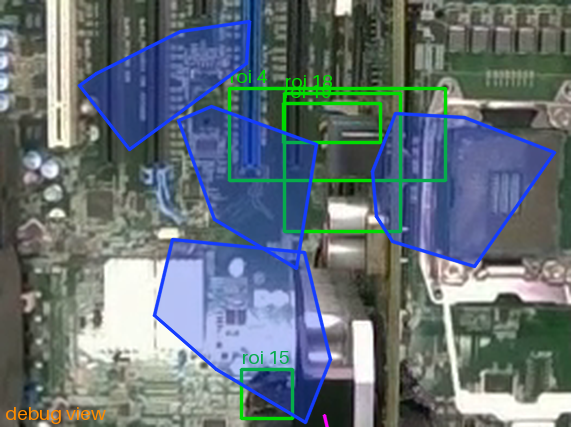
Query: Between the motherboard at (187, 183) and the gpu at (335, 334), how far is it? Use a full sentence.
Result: The straight-line distance between the gpu at (335, 334) and the motherboard at (187, 183) is 254 mm.
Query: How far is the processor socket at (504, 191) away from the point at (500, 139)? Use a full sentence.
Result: Measured in 3D, the distance from the processor socket at (504, 191) to the point at (500, 139) is 24 mm.
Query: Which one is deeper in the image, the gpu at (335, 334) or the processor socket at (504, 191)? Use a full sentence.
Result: Of the processor socket at (504, 191) and the gpu at (335, 334), the more distant from the viewpoint is the processor socket.
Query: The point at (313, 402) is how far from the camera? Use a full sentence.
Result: The camera sees the point at (313, 402) at a depth of 128 mm.
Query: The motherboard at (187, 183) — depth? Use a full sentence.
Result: The range from the camera to the motherboard at (187, 183) is 380 mm.
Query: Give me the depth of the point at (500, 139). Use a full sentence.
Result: In this image, the depth of the point at (500, 139) is roughly 379 mm.
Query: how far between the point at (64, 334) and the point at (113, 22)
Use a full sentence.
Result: The real-world distance between the point at (64, 334) and the point at (113, 22) is approximately 142 mm.
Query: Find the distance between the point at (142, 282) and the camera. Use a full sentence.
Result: The point at (142, 282) lies at roughly 385 mm from the camera.
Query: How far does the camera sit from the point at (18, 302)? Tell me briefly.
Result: The camera depth at the point at (18, 302) is 362 mm.
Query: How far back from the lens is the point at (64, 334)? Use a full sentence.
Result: Relative to the camera, the point at (64, 334) sits at a depth of 392 mm.
